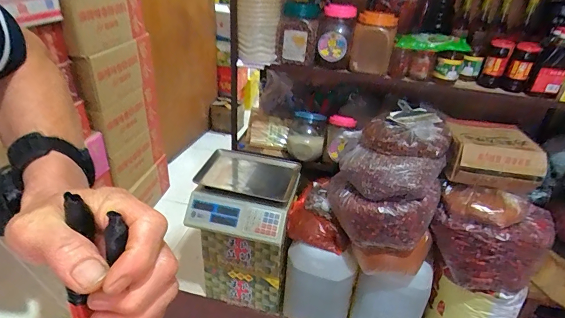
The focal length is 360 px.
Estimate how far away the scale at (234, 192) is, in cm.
126.2
